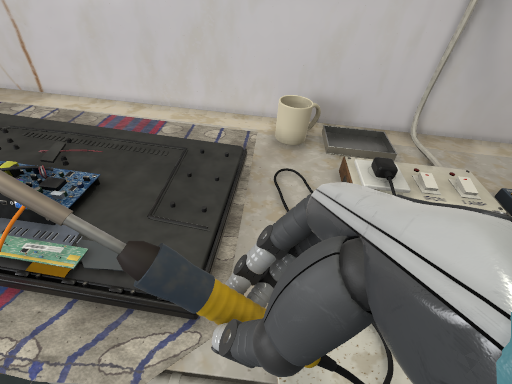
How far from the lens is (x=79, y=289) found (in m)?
0.309

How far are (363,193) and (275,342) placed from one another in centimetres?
6.2

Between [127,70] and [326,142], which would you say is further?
[127,70]

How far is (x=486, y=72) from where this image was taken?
645 mm

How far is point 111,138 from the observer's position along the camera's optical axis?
55.3 centimetres

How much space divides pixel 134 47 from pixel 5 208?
19.67 inches

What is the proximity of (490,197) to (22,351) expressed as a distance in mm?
716

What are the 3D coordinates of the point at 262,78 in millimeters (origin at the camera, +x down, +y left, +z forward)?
(-296, -17, 701)

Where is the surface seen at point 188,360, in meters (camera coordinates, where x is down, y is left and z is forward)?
(0.181, 0.073, 0.289)

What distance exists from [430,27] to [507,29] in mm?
162

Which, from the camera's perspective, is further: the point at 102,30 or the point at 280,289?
the point at 102,30

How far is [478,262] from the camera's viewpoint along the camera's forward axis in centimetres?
5.3

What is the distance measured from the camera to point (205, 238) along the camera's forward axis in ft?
1.235

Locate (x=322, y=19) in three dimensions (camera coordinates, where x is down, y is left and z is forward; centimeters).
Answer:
(-38.9, -15.0, 60.7)

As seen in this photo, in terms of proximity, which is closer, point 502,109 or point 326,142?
point 326,142

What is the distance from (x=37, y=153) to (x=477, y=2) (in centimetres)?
93.1

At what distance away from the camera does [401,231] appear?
0.069 meters

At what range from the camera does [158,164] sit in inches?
19.71

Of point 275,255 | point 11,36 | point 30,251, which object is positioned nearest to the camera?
point 275,255

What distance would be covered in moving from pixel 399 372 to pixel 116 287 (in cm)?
32.7

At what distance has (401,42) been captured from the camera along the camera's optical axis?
62.2cm

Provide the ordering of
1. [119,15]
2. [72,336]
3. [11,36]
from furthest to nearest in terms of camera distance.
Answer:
1. [11,36]
2. [119,15]
3. [72,336]

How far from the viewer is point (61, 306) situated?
1.054 ft
